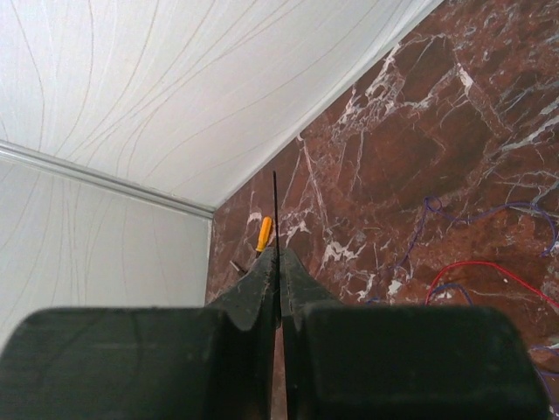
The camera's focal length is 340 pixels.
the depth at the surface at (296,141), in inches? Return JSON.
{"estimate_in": 28.2}
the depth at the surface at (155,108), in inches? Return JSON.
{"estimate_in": 27.5}
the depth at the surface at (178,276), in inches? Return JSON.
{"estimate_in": 36.2}
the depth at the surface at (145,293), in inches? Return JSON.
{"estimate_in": 33.6}
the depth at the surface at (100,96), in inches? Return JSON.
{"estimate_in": 26.4}
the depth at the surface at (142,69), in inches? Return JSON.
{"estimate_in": 24.3}
